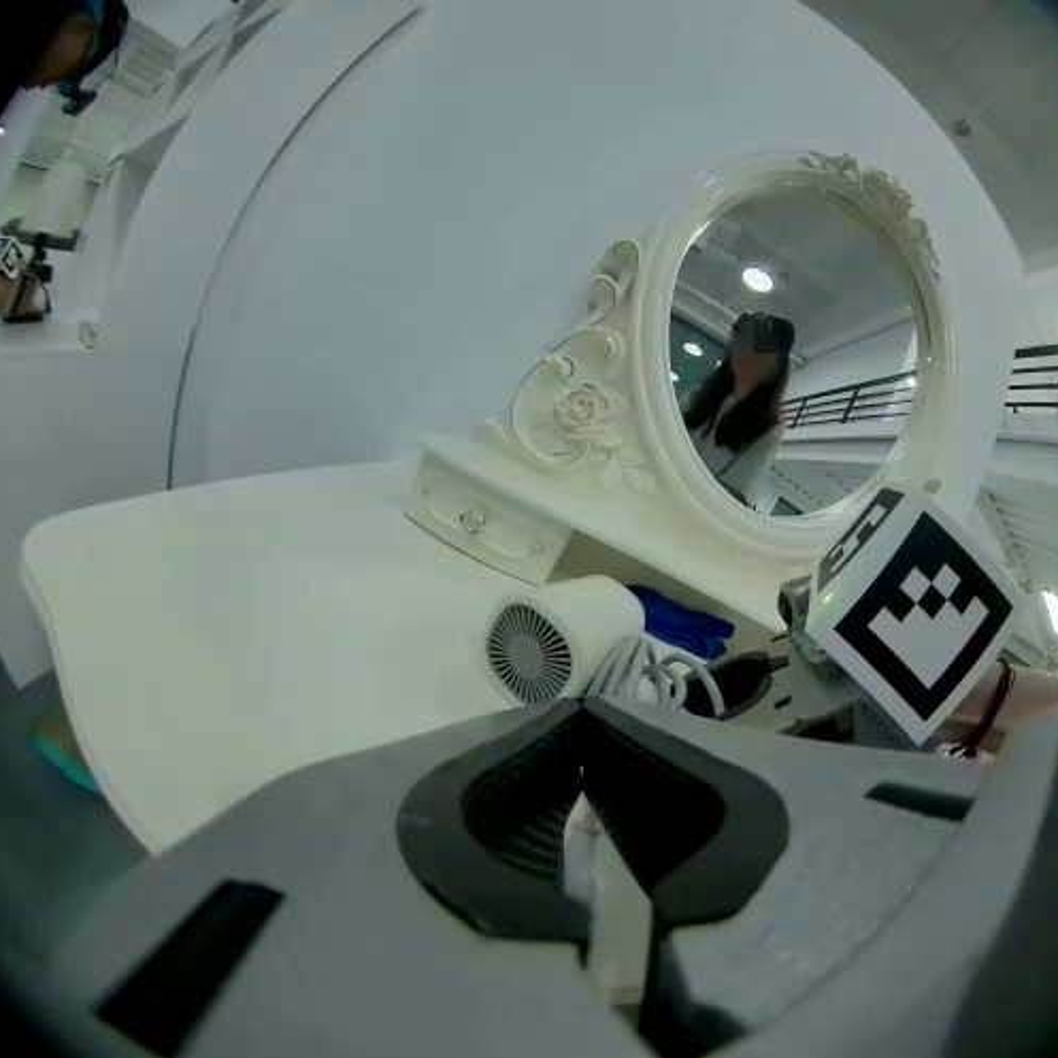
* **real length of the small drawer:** 16.7 cm.
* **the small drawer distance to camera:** 30.3 cm.
